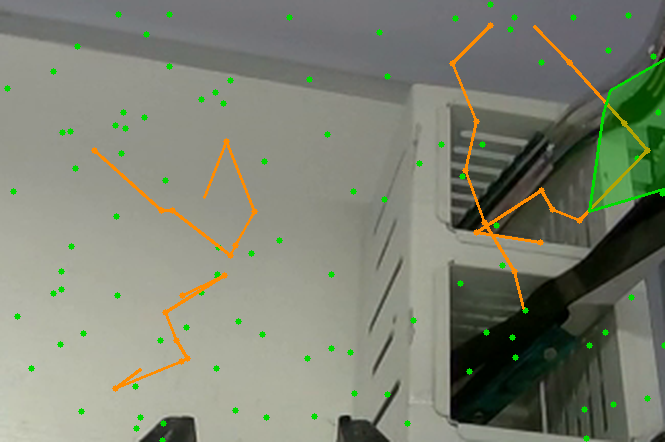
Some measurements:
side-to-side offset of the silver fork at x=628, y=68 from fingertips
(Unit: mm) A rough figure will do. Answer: right: 167 millimeters
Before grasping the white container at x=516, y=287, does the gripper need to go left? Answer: no
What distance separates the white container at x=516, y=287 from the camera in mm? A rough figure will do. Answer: 361 millimeters
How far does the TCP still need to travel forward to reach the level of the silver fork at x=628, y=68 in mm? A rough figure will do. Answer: 249 millimeters
